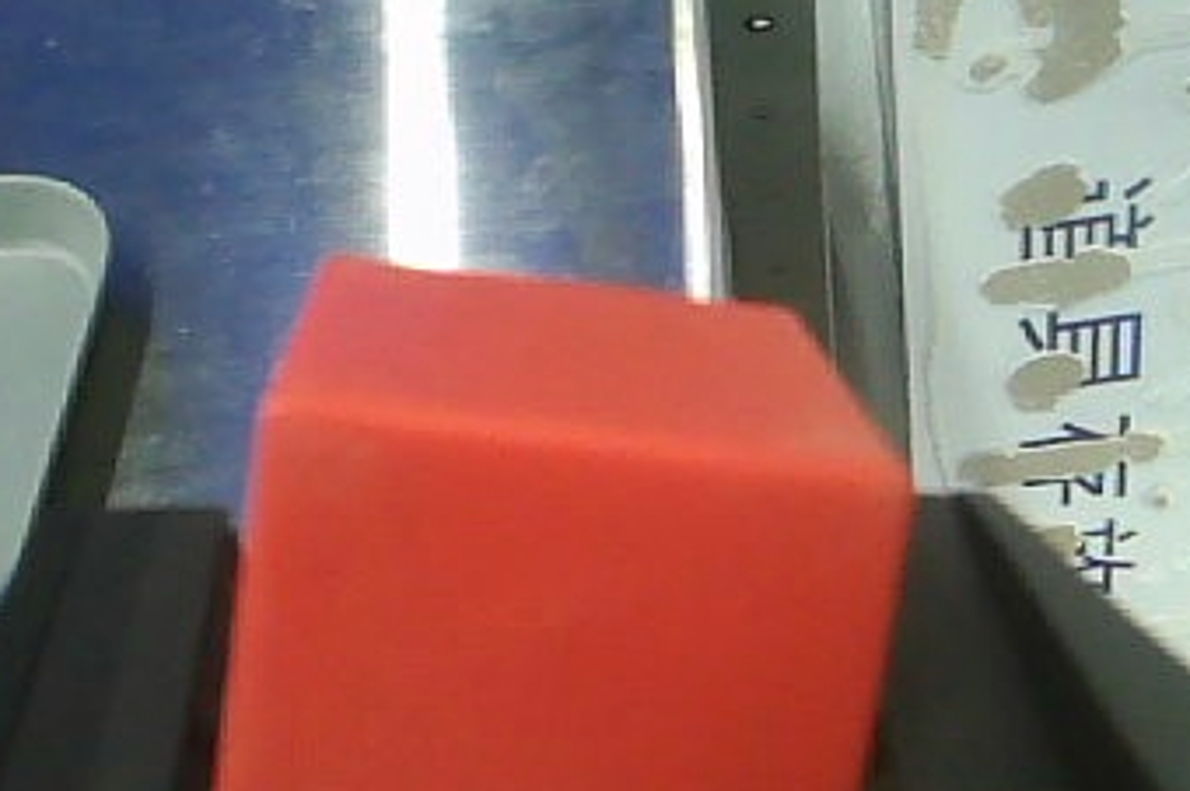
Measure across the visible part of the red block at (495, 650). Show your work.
Real size ≈ 3.6 cm
Endpoints: (235, 620), (875, 695)
Size in the image = √((875 − 235)² + (695 − 620)²) = 644 px
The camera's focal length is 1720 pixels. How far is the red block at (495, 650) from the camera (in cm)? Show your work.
Distance from the camera = focal length × real size / size in the image = 1720 × 3.6 / 644 = 9.6 cm
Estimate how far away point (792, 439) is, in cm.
9.8
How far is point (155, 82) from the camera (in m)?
0.470
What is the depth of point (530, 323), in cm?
11.5
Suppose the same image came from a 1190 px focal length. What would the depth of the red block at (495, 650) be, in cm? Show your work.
Distance from the camera = focal length × real size / size in the image = 1190 × 3.6 / 644 = 6.7 cm
